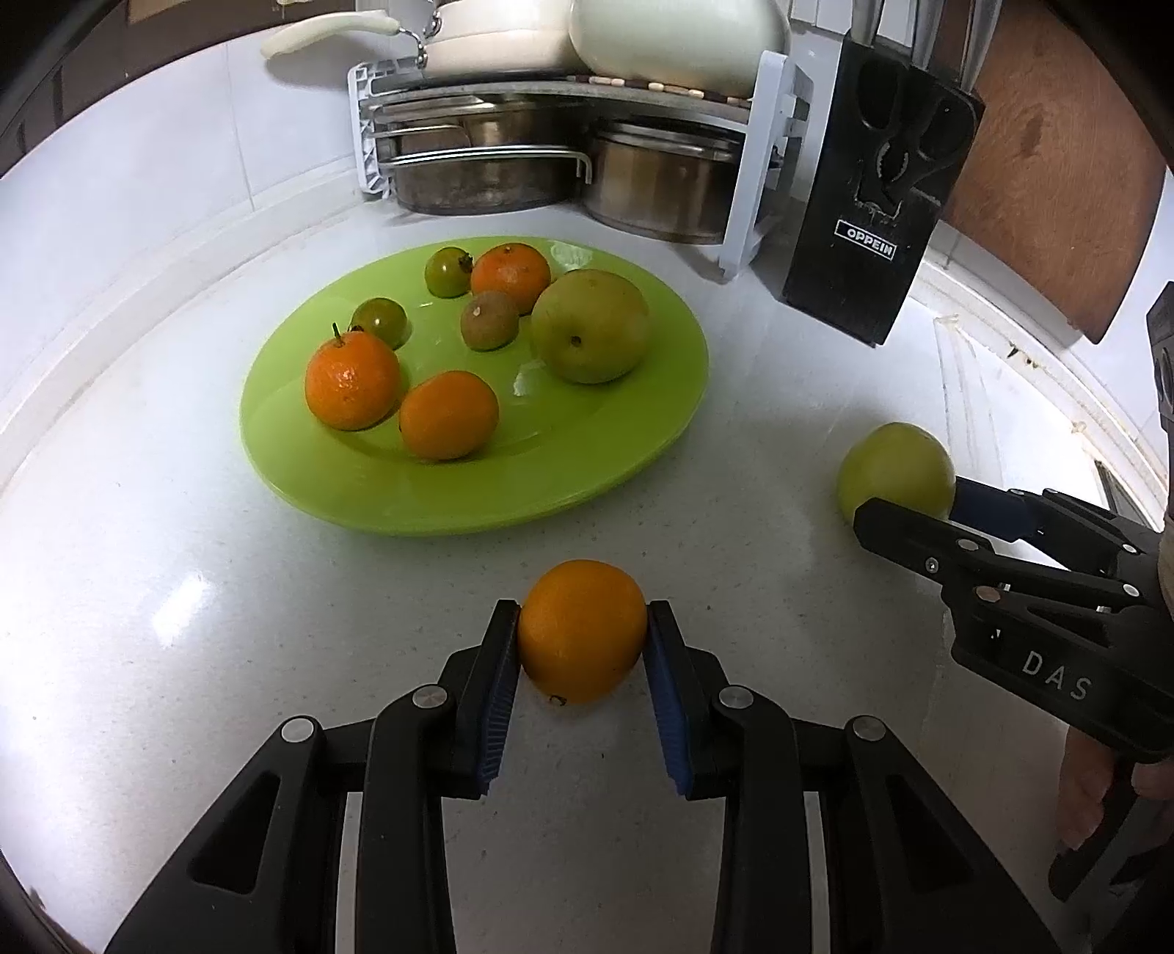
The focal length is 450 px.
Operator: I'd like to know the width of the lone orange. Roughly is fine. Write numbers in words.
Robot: thirty-one millimetres
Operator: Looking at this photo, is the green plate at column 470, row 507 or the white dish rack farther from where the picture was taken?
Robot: the white dish rack
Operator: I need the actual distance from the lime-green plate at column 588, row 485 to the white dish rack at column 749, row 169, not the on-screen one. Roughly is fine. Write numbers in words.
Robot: two hundred eighteen millimetres
